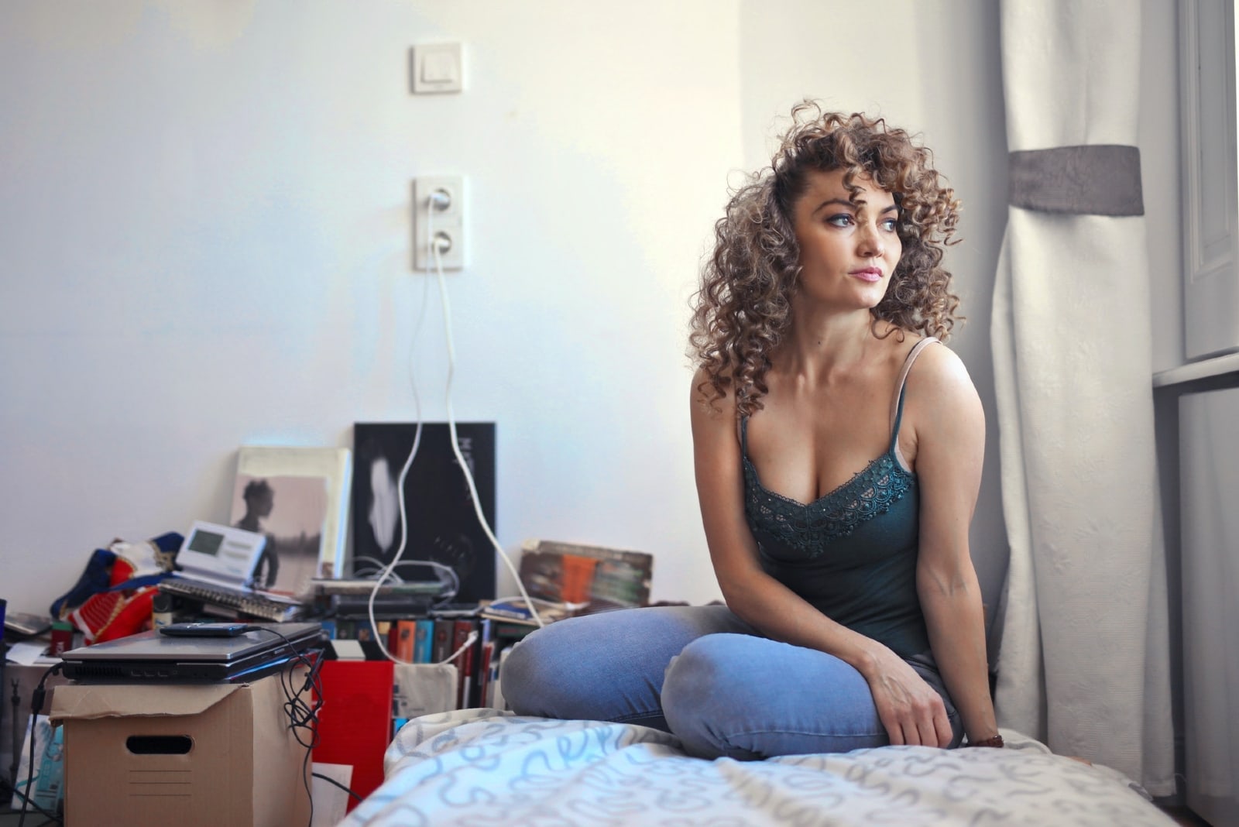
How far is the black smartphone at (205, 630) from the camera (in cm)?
144.0
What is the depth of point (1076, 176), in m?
1.74
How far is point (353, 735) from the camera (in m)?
1.62
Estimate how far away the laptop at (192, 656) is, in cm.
133.6
